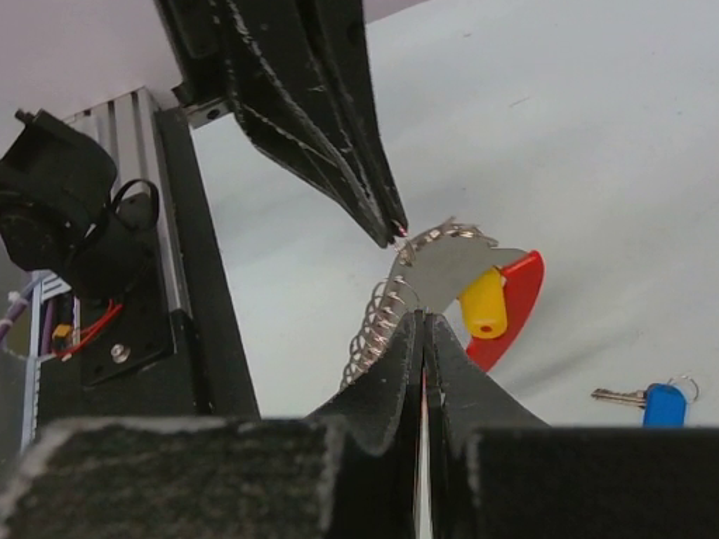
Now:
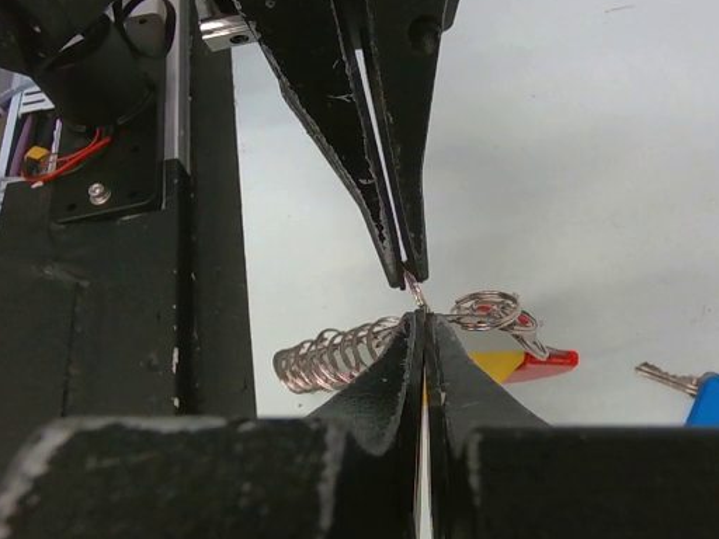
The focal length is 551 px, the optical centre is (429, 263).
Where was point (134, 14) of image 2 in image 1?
[125, 198]
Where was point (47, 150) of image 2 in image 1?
[70, 327]
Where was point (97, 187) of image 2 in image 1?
[118, 347]
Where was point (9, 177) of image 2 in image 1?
[41, 356]
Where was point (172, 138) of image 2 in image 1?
[172, 292]
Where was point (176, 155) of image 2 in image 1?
[178, 305]
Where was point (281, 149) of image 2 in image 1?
[265, 281]
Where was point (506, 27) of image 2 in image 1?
[430, 137]
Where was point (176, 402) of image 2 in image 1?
hidden
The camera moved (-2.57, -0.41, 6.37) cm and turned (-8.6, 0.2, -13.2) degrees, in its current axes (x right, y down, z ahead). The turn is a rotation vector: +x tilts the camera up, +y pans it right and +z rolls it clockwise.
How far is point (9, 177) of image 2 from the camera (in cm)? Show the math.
Match in image 1: (41, 356)
Lens distortion: too large to triangulate
Estimated depth: about 37.8 cm
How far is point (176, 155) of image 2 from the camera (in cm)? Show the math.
Match in image 1: (178, 305)
Lens distortion: small
Corrected for the turn = (178, 305) rotated by (8.6, -0.2, 13.2) degrees = (180, 164)
Disparity in y = 164 - 155 = 9 px, too small to triangulate
Estimated depth: about 38.5 cm
